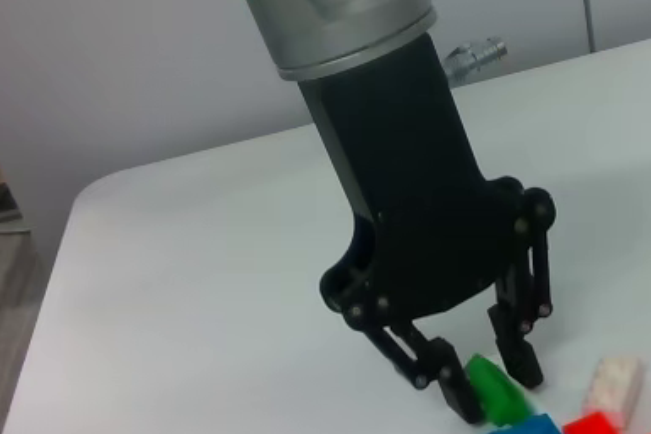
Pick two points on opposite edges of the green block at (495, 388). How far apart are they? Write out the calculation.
True span ≈ 3.3 cm
Edges: (475, 354), (515, 423)
Span in the image = sqrt((515 - 475)^2 + (423 - 354)^2) = 80 px
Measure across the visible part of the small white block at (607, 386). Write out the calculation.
True span ≈ 1.8 cm
Edges: (591, 381), (636, 396)
Span in the image = sqrt((636 - 591)^2 + (396 - 381)^2) = 47 px
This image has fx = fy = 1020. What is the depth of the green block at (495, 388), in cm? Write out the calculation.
Distance from the camera = focal length * true span / span in the image = 1020 * 3.3 / 80 = 42.1 cm
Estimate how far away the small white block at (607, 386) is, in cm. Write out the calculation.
Distance from the camera = focal length * true span / span in the image = 1020 * 1.8 / 47 = 39.1 cm
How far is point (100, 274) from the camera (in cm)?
55.8
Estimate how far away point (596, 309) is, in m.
0.45
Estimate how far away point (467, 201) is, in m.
0.34
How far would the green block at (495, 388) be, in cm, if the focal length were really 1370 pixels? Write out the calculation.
Distance from the camera = focal length * true span / span in the image = 1370 * 3.3 / 80 = 56.5 cm
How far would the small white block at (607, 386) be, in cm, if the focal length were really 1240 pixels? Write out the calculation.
Distance from the camera = focal length * true span / span in the image = 1240 * 1.8 / 47 = 47.5 cm
